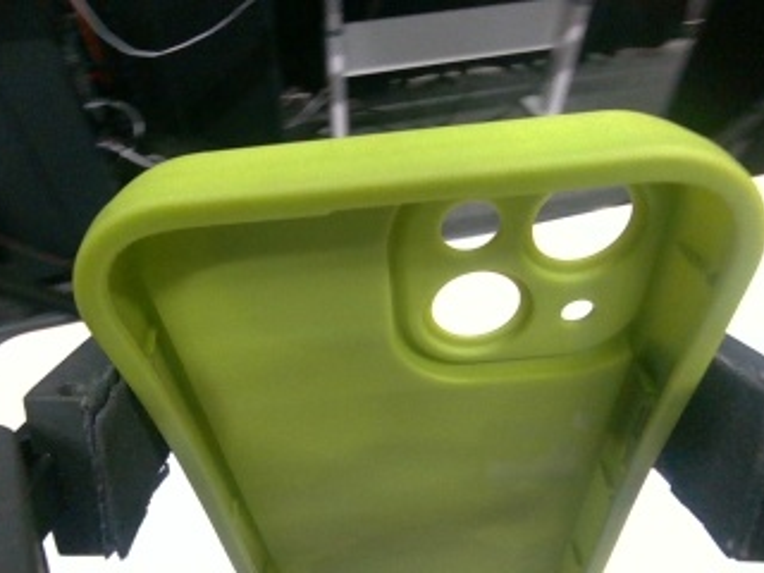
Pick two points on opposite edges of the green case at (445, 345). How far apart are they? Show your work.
True span ≈ 7.9 cm
Edge pixels: (110, 355), (719, 337)
Apparent span = √((719 - 110)² + (355 - 337)²) = 609 px
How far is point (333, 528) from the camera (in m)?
0.111
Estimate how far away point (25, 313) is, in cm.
112.4
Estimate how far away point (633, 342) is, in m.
0.079
